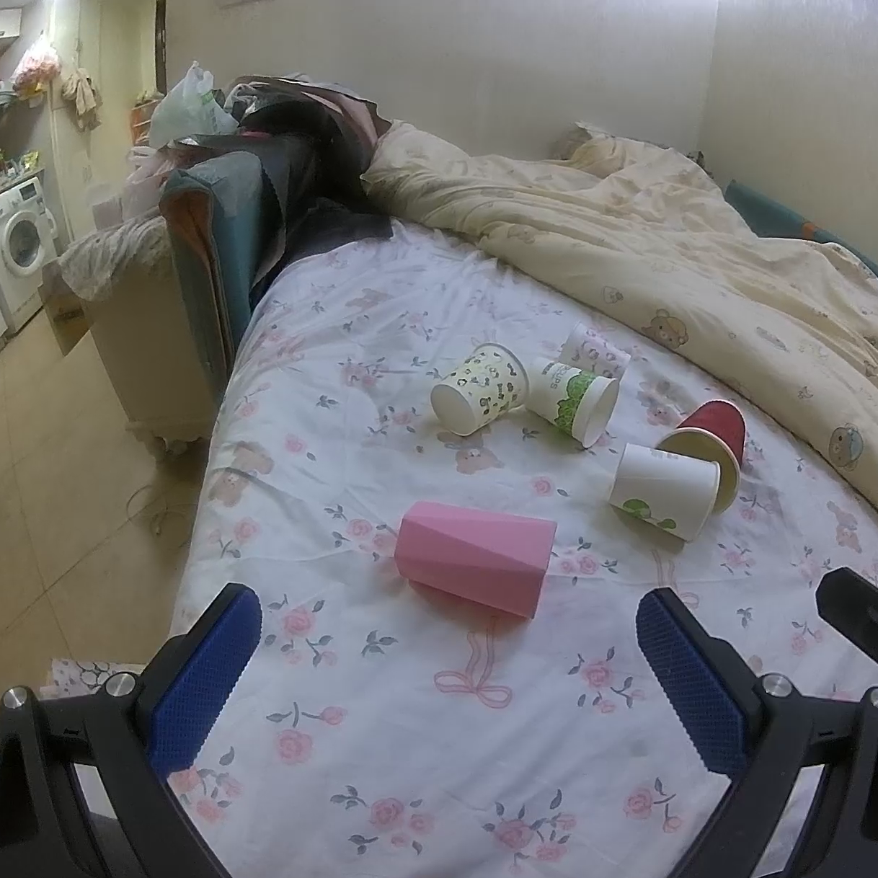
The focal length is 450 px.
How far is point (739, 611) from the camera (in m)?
0.29
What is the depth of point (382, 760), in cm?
20.4
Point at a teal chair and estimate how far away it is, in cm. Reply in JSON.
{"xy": [214, 238], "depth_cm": 39.9}
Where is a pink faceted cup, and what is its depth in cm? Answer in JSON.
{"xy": [471, 559], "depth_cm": 26.1}
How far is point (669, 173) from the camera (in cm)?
100.9
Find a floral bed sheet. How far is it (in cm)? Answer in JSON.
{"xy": [445, 721], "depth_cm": 22.8}
